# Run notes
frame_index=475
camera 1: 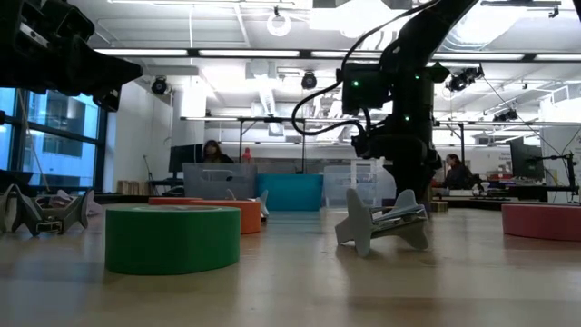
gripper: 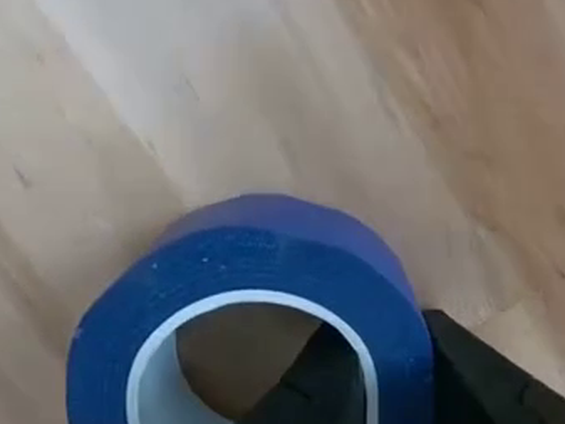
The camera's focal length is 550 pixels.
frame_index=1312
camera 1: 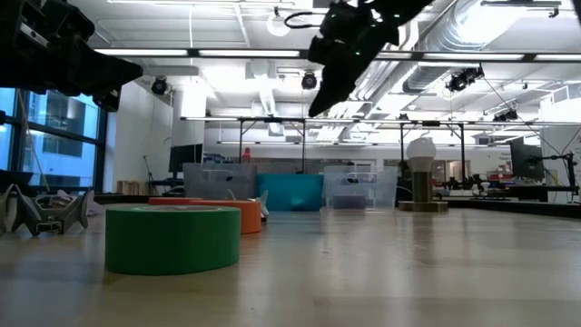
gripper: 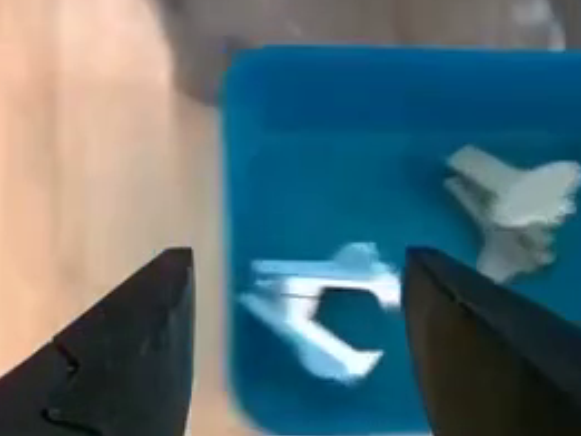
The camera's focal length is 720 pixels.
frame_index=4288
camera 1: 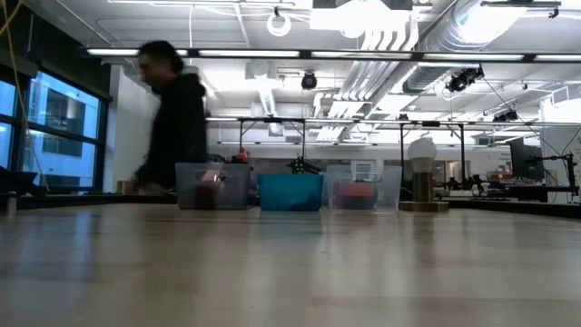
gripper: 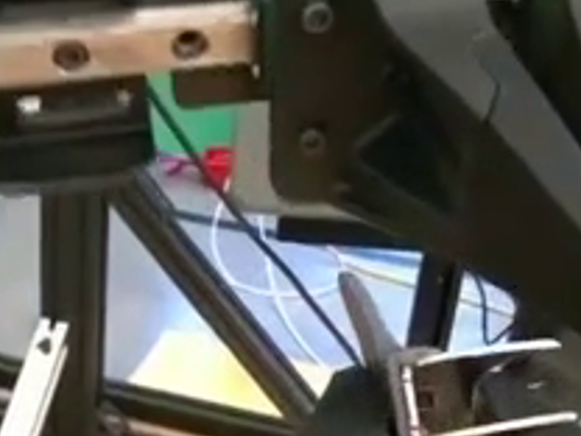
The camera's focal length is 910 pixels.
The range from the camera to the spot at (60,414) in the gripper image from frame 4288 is 0.66 m.
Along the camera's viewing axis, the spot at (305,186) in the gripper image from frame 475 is 0.10 m out.
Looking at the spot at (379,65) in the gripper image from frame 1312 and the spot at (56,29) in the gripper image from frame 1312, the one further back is the spot at (56,29) in the gripper image from frame 1312.
